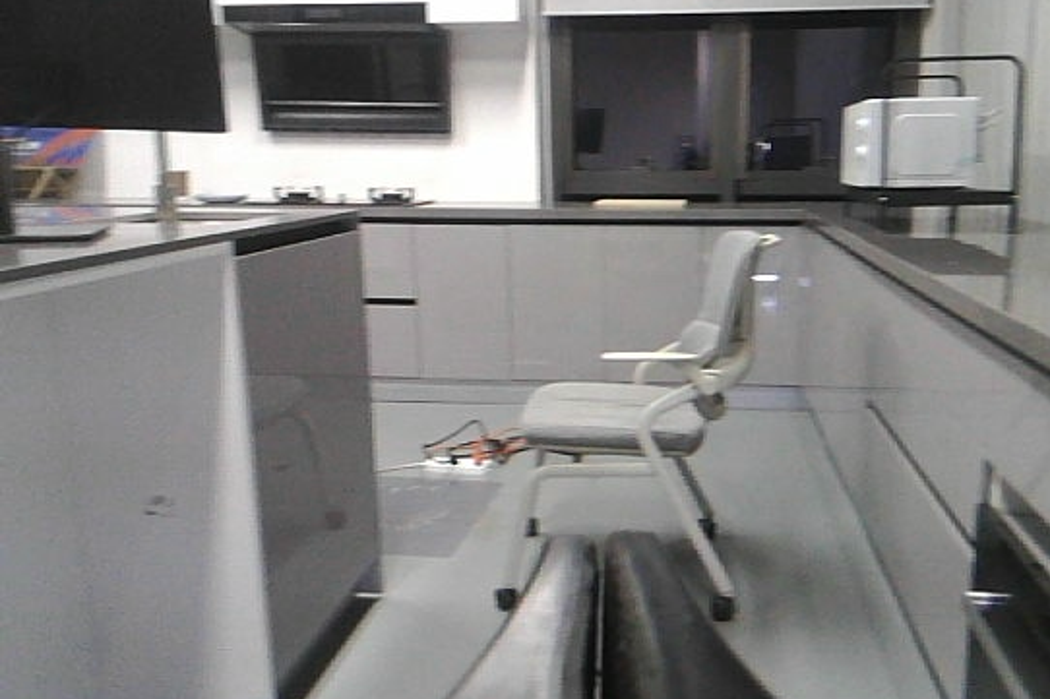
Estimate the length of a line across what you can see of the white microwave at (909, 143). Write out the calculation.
Actual span ≈ 24.0 cm
Edges: (909, 97), (909, 186)
Span in the image = 186 - 97 = 89 px
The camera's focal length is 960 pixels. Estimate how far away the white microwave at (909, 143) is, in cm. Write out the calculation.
Depth = focal length * actual span / span in the image = 960 * 24.0 / 89 = 258.9 cm
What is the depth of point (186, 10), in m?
1.466
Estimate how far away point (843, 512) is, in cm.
284.7
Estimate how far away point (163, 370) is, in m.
1.556
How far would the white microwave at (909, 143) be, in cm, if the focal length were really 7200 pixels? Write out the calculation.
Depth = focal length * actual span / span in the image = 7200 * 24.0 / 89 = 1941.6 cm
